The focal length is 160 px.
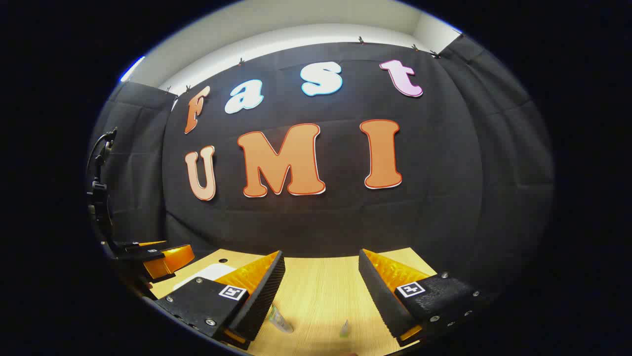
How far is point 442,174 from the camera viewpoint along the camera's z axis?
556 mm

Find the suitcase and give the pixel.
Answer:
(207, 273)

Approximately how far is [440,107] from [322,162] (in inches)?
26.00

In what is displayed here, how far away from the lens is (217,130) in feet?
2.060

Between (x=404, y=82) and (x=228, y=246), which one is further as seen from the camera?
(x=228, y=246)

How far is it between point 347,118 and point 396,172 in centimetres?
31.0

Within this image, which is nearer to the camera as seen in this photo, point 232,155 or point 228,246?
point 232,155

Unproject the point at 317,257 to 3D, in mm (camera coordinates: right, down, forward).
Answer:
(1, 409, 691)

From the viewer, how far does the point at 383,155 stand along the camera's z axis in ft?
1.892

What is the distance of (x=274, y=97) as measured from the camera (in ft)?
1.914

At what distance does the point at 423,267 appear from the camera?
0.434 metres

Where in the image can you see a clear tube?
(281, 319)

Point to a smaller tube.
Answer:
[344, 328]

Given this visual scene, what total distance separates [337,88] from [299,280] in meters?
0.888

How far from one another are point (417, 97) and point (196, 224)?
4.666 feet

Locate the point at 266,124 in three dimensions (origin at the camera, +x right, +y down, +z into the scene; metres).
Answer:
(-0.208, -0.275, 0.598)

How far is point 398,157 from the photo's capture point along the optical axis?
57.2cm

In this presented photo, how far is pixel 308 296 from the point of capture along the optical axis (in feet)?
1.326

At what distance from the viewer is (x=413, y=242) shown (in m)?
0.629
